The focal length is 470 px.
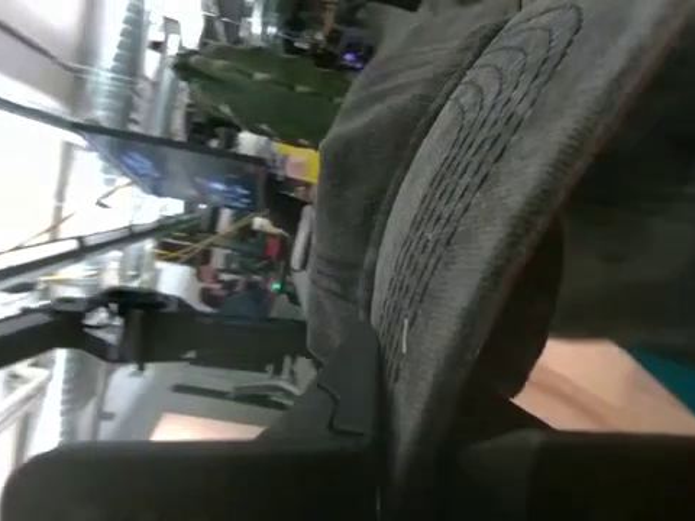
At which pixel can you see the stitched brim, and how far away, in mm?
[485, 217], 78 mm

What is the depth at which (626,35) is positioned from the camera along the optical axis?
0.073 meters

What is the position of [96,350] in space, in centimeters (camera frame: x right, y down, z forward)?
(-29.3, 10.6, 53.6)

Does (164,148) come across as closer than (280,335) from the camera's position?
No

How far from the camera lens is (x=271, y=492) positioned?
0.035 metres

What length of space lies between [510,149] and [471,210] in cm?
1.2

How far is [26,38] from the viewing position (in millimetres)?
3553

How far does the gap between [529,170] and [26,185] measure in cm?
448.2

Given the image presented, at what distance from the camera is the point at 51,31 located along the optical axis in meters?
3.881

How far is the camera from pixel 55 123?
3663 mm

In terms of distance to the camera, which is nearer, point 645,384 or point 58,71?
point 645,384

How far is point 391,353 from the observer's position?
88 mm

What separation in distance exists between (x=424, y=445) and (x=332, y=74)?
359mm

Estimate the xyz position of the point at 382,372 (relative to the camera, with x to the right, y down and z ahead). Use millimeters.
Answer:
(6, 20, 84)

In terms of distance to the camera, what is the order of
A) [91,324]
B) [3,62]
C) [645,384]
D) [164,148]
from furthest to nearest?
[3,62]
[164,148]
[91,324]
[645,384]

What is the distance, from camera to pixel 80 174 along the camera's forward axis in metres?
4.341

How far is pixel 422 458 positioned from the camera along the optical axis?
7.0 cm

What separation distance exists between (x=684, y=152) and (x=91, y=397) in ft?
16.536
